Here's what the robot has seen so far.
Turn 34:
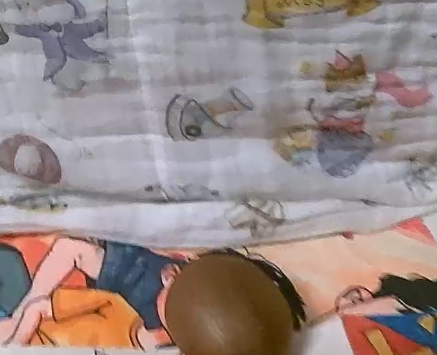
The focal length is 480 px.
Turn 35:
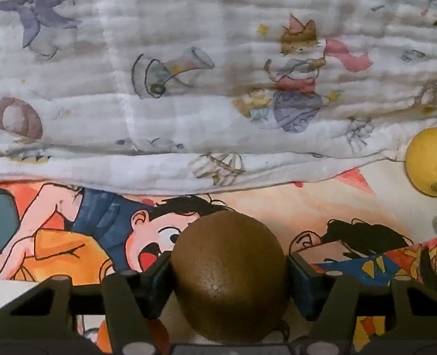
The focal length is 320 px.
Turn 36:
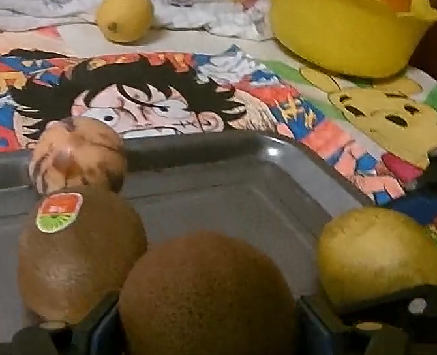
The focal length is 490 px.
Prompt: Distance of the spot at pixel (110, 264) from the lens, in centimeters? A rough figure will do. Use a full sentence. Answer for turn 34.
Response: The spot at pixel (110, 264) lies at roughly 26 centimetres from the camera.

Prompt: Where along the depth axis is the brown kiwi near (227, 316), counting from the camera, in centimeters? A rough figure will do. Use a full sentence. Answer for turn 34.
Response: The picture puts the brown kiwi near (227, 316) at a depth of 20 centimetres.

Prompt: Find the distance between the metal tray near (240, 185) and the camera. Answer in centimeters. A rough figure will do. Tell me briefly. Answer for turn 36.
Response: The depth at the metal tray near (240, 185) is 31 centimetres.

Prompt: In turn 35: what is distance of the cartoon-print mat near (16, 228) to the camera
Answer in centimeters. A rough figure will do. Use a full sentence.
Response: The picture puts the cartoon-print mat near (16, 228) at a depth of 17 centimetres.

